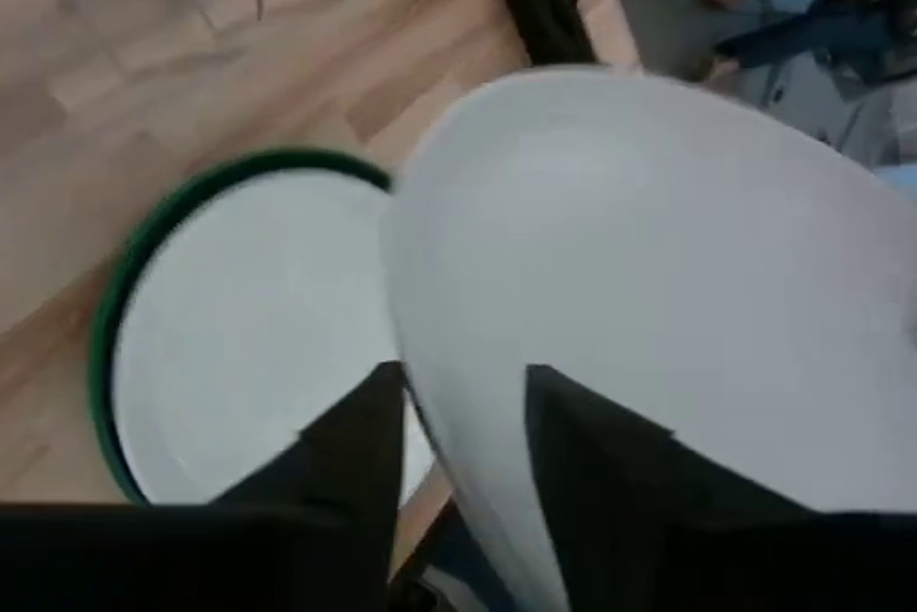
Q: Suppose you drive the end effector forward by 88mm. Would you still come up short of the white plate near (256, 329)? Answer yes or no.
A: Yes
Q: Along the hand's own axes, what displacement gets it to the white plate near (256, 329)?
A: Left by 95mm; down by 81mm; forward by 209mm
